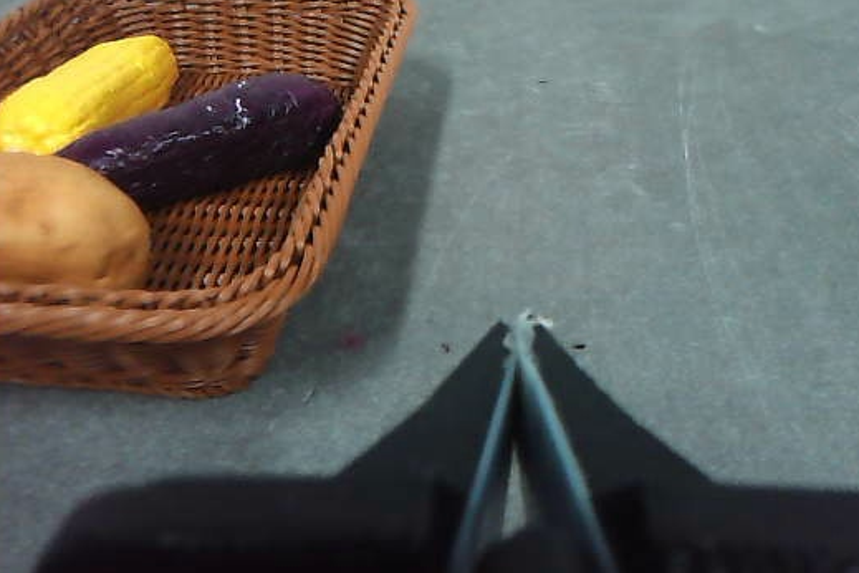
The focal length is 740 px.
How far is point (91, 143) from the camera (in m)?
0.298
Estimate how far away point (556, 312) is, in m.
0.310
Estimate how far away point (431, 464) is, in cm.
8.1
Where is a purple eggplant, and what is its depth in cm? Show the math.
Position in the image: (245, 130)
Edge pixels: (191, 99), (217, 190)
Span in the image = sqrt((217 - 191)^2 + (190 - 99)^2) = 95 px
Real span ≈ 4.1 cm
Depth = focal length * real span / span in the image = 740 * 4.1 / 95 = 31.9 cm
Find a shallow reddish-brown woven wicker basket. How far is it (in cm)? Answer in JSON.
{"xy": [239, 254], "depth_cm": 31.0}
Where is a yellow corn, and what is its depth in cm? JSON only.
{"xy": [121, 80], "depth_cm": 35.4}
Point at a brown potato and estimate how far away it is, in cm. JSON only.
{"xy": [62, 224], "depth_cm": 23.9}
